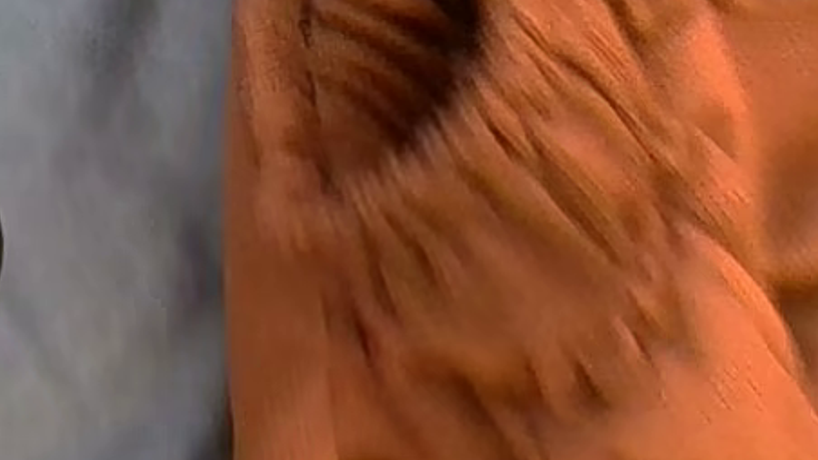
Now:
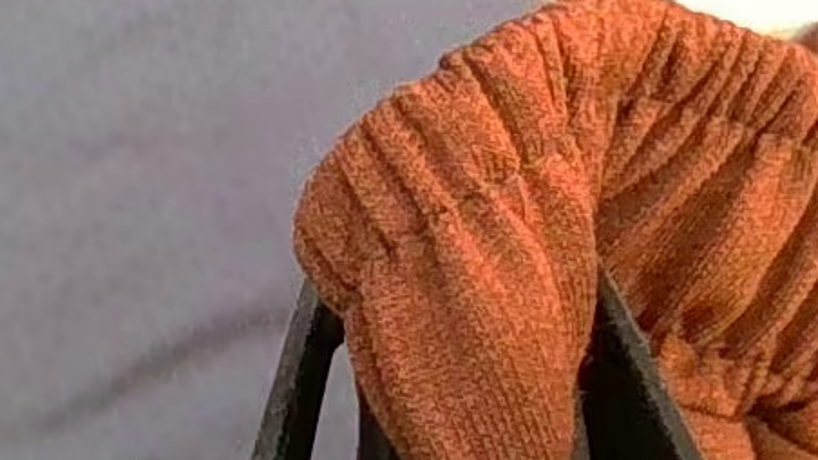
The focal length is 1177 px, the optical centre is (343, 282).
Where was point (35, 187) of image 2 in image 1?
out of view
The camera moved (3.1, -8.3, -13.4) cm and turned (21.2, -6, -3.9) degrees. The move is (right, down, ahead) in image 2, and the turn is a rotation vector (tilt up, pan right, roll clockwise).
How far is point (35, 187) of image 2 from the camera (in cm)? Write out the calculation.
Match in image 1: out of view, so can't triangulate
Estimated depth ≈ 31.0 cm
